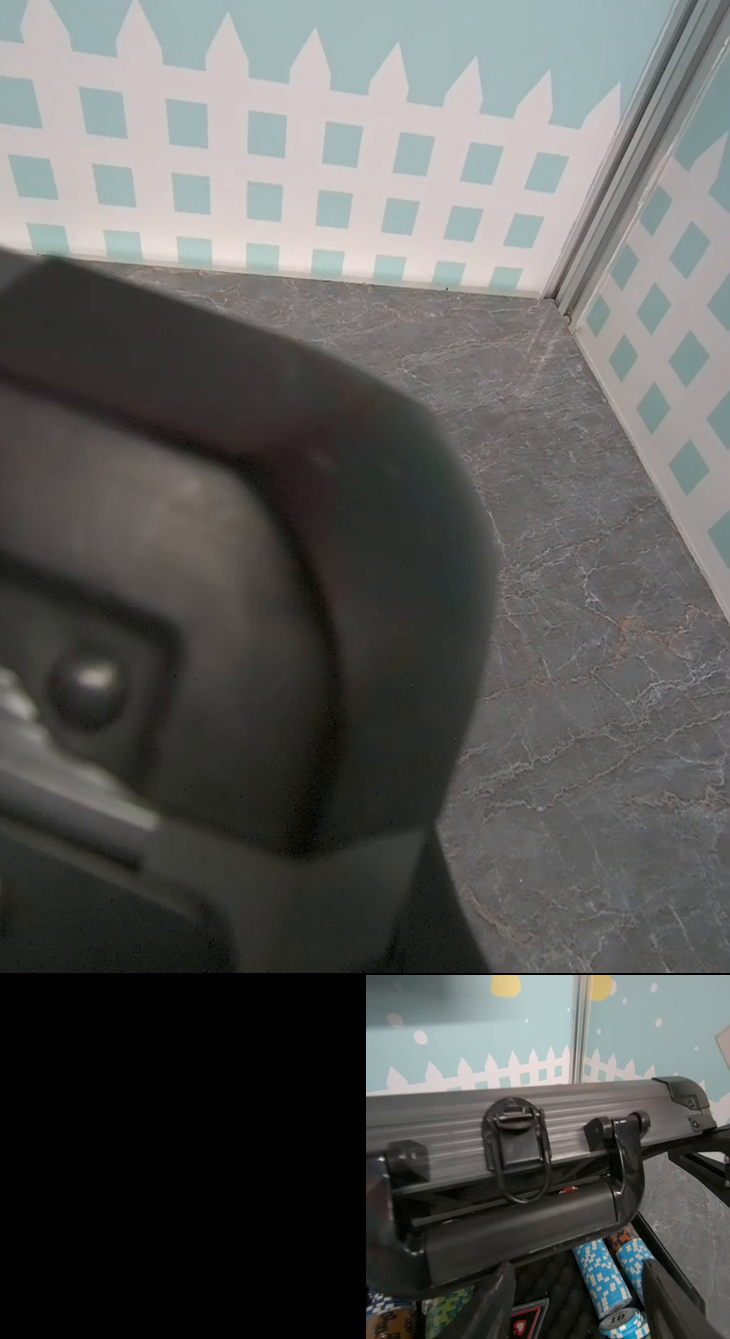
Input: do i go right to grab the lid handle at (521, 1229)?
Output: No
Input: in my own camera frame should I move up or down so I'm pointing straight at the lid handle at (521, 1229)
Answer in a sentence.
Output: For the jaws to point directly at the lid handle at (521, 1229), the camera frame direction is up.
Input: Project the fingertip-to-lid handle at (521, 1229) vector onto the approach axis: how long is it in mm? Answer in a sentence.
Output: Depth-wise, along the approach, the lid handle at (521, 1229) lies in front of the fingers by 9 mm.
